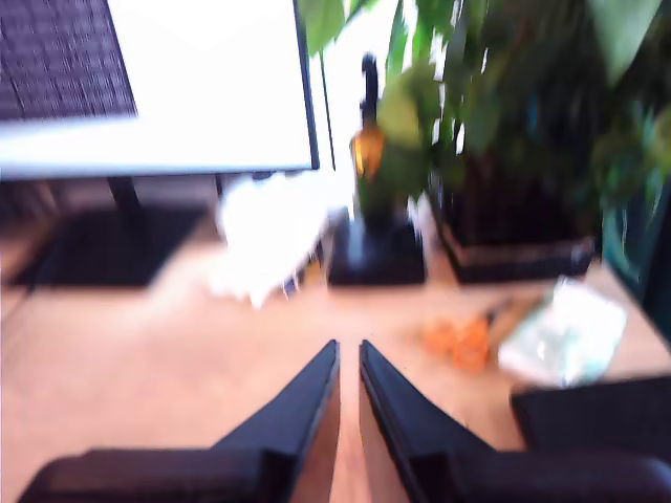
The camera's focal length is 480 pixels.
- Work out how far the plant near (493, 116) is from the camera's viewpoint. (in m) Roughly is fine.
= 0.35
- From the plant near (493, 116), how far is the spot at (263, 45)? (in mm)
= 187
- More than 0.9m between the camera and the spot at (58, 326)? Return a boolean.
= False
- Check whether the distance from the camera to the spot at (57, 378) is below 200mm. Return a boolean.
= False
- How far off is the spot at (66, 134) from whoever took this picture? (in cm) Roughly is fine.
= 44
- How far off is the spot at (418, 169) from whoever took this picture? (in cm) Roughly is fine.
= 40
